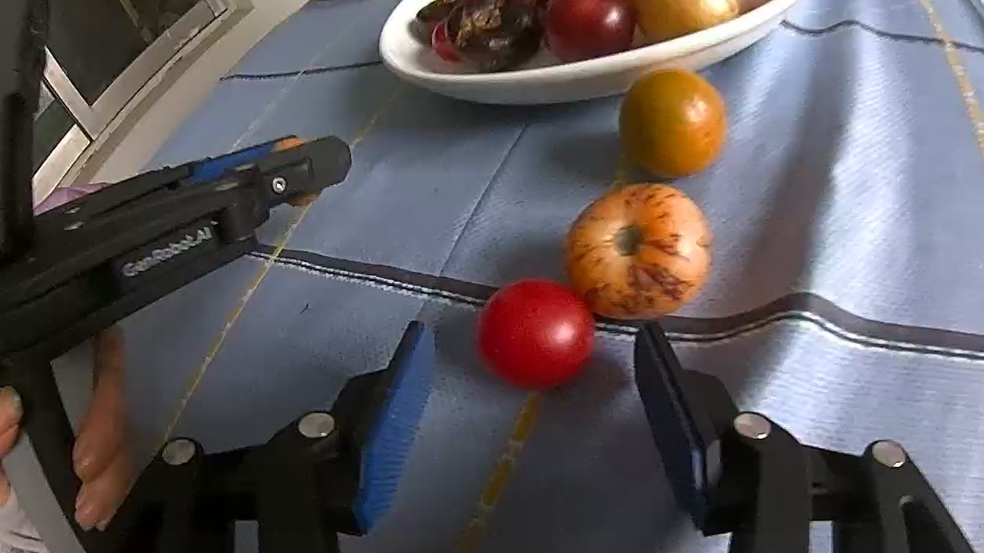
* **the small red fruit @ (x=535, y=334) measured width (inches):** 1.2
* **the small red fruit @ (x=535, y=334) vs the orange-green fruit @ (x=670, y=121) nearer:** small red fruit
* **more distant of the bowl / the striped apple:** bowl
